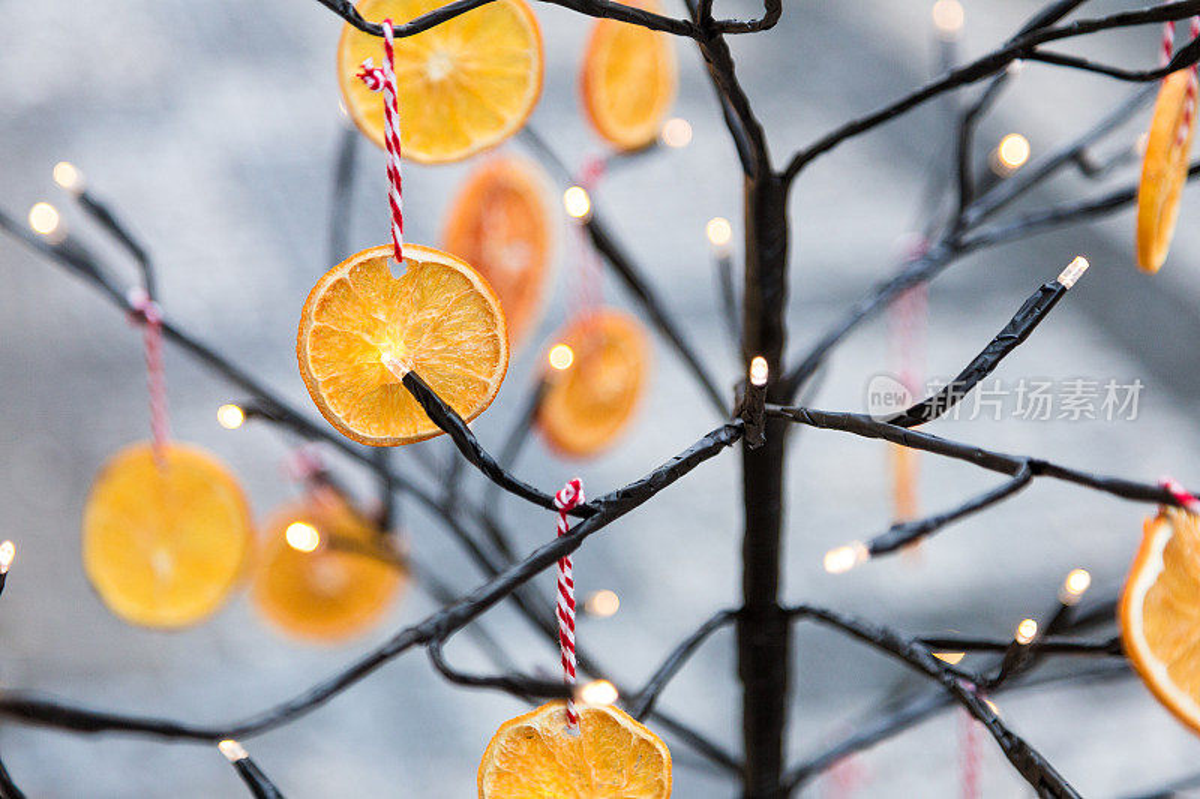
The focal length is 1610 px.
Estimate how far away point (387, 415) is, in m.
0.47
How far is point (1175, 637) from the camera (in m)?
0.46
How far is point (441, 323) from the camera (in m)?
0.46
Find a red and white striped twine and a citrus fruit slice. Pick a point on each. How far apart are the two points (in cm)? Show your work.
Red and white striped twine: pixel (566, 594), depth ≈ 47.3 cm
Citrus fruit slice: pixel (404, 338), depth ≈ 46.2 cm
Offset in the image plane ≈ 8.8 cm
Depth offset = 47.3 − 46.2 = 1.1 cm
Straight-line distance = √(offset in the image plane² + depth offset²) = √(8.8² + 1.1²) = 8.9 cm
